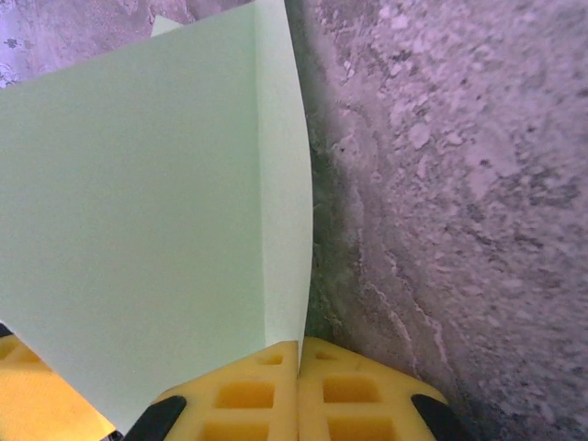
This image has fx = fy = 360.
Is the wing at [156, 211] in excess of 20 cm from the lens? No.
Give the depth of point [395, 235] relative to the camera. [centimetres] Around 6.9 cm.
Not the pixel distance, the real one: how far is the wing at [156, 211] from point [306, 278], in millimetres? Around 39 mm.
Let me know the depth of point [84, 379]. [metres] Around 0.085 m.
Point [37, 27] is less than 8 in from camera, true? No.
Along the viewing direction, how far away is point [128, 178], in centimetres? Around 8.1 cm.
